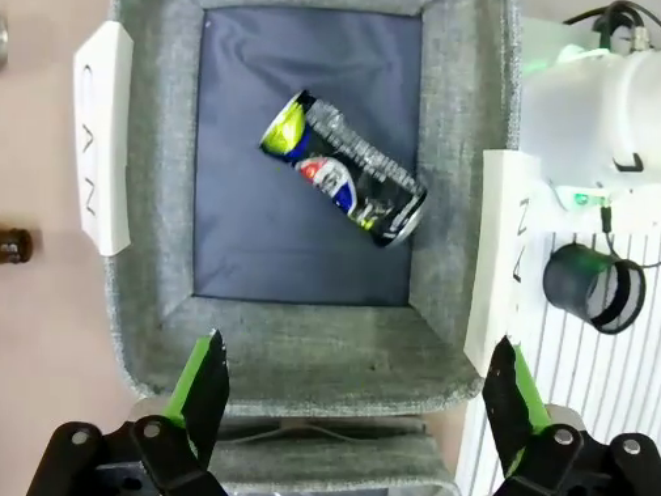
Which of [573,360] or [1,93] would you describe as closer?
[1,93]

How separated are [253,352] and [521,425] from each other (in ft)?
0.748

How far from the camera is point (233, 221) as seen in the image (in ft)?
1.130

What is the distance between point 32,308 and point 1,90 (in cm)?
17.3

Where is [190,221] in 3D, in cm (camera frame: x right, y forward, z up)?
(-10.1, 33.3, 1.9)

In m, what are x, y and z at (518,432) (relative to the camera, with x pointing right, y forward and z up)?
(0.048, 0.107, -0.046)

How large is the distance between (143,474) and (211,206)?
26.7 cm

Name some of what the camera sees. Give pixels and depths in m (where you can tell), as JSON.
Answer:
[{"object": "dark can", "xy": [344, 169]}, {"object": "CAN basket", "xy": [297, 350], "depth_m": 0.316}]

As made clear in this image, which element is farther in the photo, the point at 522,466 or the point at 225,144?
the point at 225,144

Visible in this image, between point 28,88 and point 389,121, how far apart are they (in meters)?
0.281

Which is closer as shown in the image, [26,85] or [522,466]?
[522,466]

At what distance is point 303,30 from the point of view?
12.92 inches

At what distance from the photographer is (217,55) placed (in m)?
0.324

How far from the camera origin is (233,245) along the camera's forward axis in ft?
1.136

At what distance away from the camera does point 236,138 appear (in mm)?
338

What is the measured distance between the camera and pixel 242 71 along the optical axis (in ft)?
1.081

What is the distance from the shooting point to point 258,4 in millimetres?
314

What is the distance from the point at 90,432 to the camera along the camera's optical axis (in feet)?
0.300
